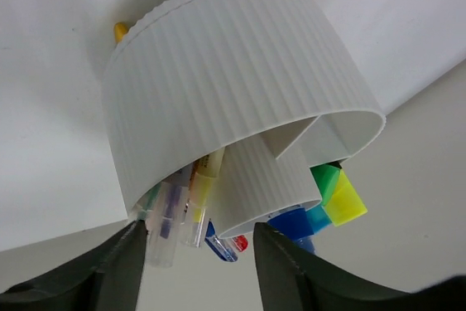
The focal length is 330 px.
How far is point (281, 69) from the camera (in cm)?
13.3
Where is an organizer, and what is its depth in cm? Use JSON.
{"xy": [242, 67], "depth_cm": 13.3}
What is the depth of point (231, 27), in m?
0.14
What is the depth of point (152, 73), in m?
0.15
